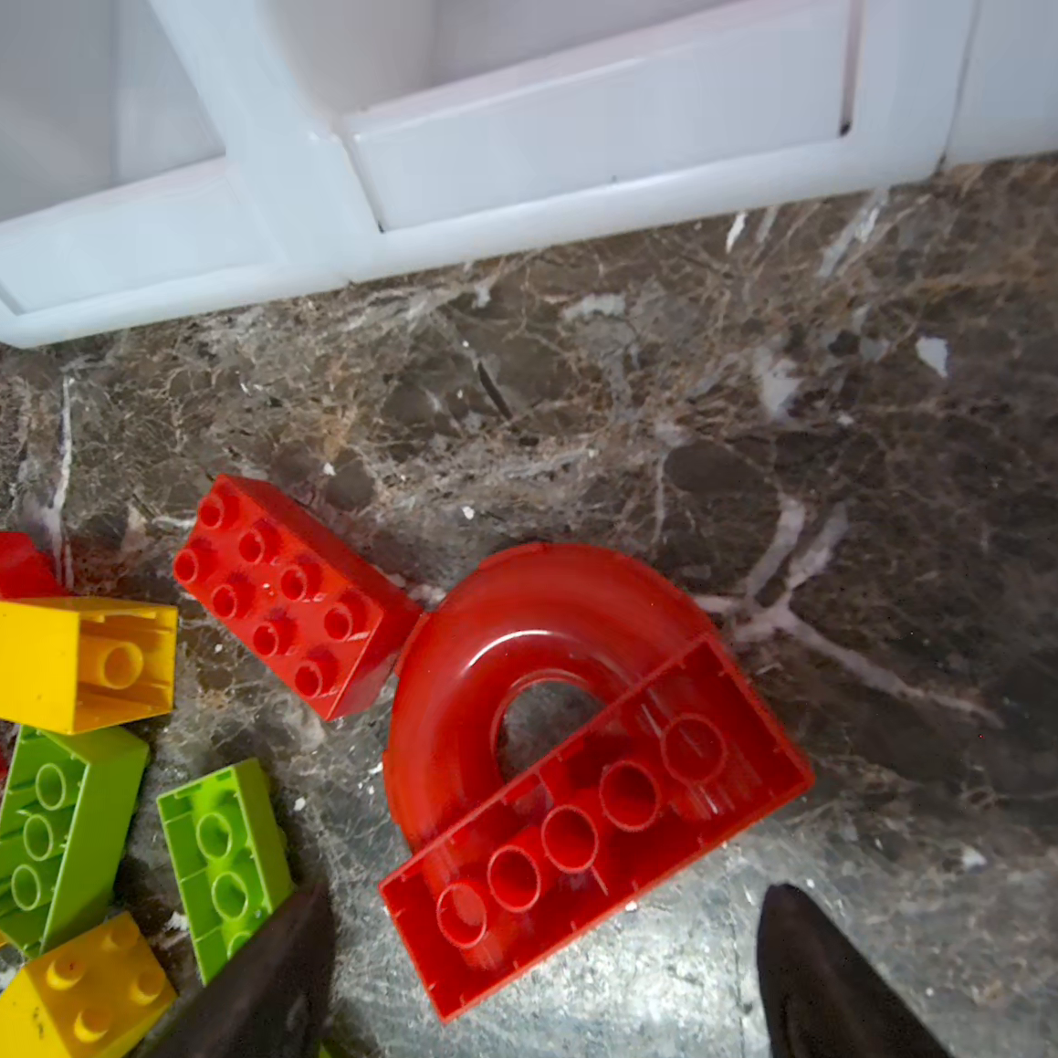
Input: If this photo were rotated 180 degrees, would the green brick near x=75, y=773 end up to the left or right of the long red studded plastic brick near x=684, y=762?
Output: right
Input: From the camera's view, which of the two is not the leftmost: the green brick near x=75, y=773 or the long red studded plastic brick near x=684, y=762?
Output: the long red studded plastic brick
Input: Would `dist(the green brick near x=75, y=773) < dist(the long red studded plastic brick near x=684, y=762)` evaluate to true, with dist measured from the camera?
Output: no
